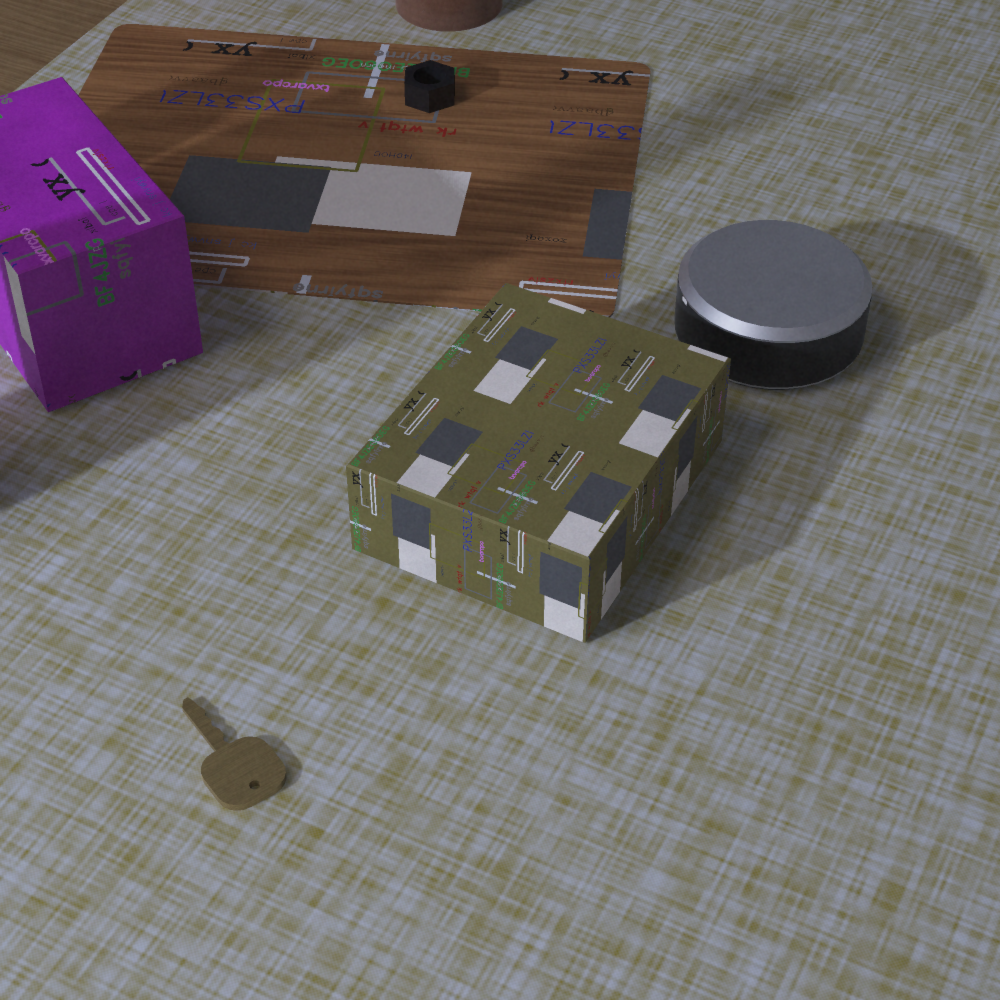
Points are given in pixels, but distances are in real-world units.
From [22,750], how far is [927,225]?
1.627ft

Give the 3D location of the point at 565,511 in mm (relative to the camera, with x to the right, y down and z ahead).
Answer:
(24, 4, 712)

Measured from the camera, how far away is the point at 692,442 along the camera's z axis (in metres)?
0.77

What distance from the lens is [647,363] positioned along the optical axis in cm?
77.3

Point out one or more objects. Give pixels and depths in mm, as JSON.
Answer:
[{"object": "can", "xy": [774, 302], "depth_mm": 821}, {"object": "box", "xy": [539, 459], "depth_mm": 732}]

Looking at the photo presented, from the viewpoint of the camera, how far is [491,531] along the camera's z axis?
0.71 metres

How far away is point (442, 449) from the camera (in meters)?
0.74

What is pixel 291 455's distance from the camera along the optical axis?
803mm

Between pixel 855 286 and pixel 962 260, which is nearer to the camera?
pixel 855 286

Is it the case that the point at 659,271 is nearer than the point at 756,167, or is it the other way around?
the point at 659,271

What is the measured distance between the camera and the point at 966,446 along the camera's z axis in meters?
0.81

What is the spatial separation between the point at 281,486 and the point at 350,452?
34 millimetres

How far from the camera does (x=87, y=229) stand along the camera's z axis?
78.7 centimetres

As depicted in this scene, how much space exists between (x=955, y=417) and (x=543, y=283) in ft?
0.65

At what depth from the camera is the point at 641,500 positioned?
72.9 centimetres

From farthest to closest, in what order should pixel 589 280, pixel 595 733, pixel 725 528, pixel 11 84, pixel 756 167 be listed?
pixel 11 84, pixel 756 167, pixel 589 280, pixel 725 528, pixel 595 733

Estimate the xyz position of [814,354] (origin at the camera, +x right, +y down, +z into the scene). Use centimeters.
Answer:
(13.5, -6.2, 81.7)

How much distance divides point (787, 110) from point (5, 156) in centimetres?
40.3
